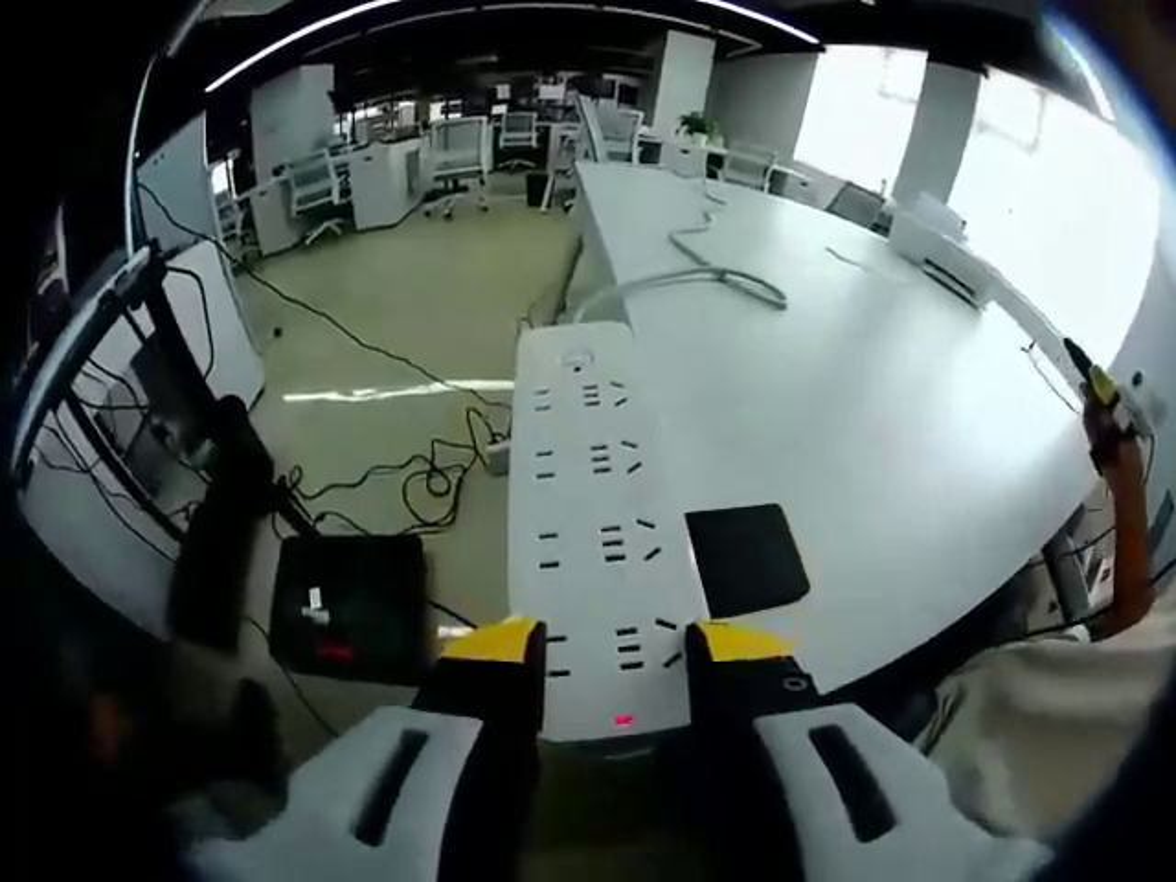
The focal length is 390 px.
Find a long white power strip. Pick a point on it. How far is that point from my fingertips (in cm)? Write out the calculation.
Where the fingertips would meet: pixel (602, 593), depth ≈ 12.4 cm
Long white power strip: pixel (601, 561), depth ≈ 14.0 cm
Ahead = object depth - fingertip depth = 14.0 - 12.4 = 1.6 cm
Right of the fingertips ≈ -0.1 cm
Down from the fingertips ≈ -0.7 cm
Total distance = √(ahead² + right² + down²) = √(1.6² + (-0.1)² + (-0.7)²) = 1.7 cm
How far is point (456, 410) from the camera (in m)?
1.198
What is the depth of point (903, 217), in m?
0.791
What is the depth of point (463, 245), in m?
2.167
